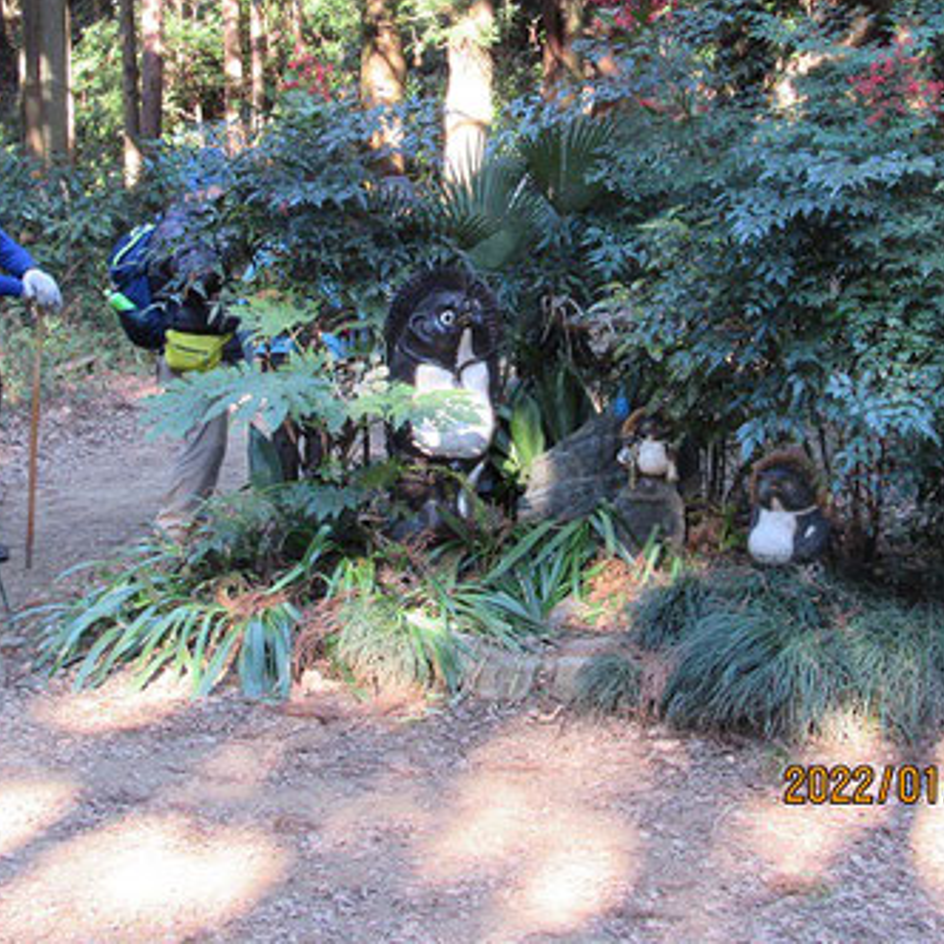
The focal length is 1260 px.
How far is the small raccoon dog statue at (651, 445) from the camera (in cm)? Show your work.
Opposite edges: (648, 406), (648, 482)
Real size ≈ 32.9 cm
Apparent size = 482 − 406 = 76 px
Distance = focal length × real size / apparent size = 1260 × 32.9 / 76 = 545.4 cm
